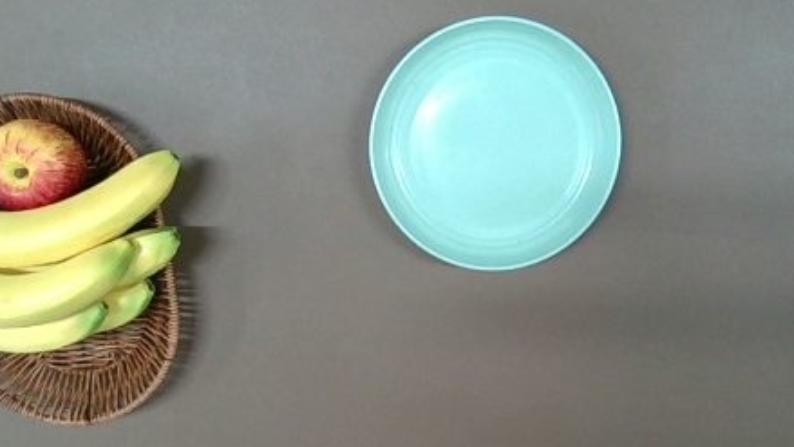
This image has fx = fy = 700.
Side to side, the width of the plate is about 20.1 centimeters.
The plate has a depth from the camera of 57.0 centimeters.
